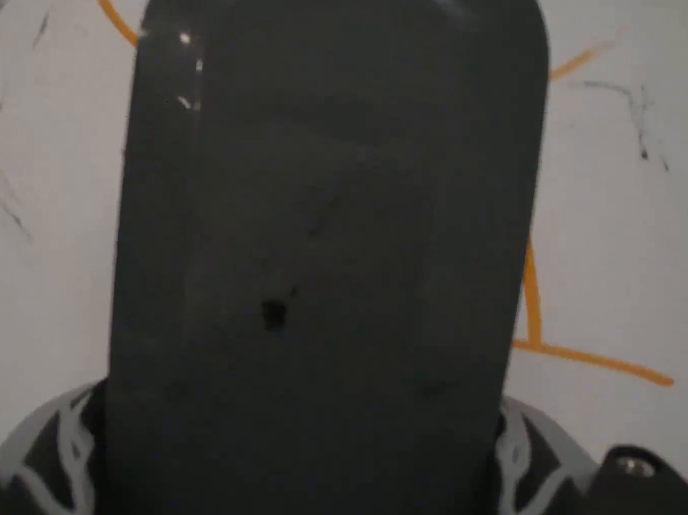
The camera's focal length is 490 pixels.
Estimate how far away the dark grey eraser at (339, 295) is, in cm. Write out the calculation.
True span: about 7.1 cm
Edges: (115, 269), (516, 316)
Span in the image = sqrt((516 - 115)^2 + (316 - 269)^2) = 404 px
Distance from the camera = focal length * true span / span in the image = 490 * 7.1 / 404 = 8.6 cm
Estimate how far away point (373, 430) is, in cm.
8.3
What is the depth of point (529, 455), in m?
0.085
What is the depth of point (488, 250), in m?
0.080
